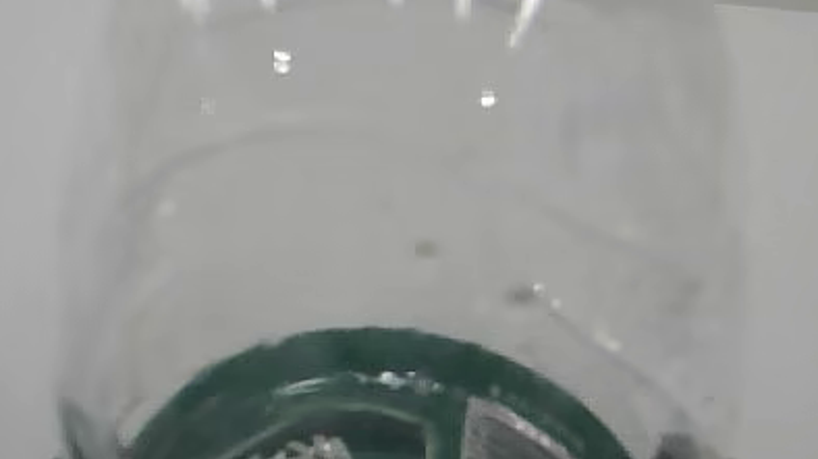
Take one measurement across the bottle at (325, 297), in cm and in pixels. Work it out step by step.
Actual size ≈ 17.2 cm
Endpoints: (65, 297), (740, 297)
Size in the image = 740 - 65 = 675 px
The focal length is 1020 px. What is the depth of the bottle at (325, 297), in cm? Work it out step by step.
Distance from the camera = focal length * actual size / size in the image = 1020 * 17.2 / 675 = 26.0 cm
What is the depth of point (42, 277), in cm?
26.0
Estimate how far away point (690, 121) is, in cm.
32.7
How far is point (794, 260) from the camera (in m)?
0.27
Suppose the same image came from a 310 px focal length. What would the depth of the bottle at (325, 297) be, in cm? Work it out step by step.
Distance from the camera = focal length * actual size / size in the image = 310 * 17.2 / 675 = 7.9 cm
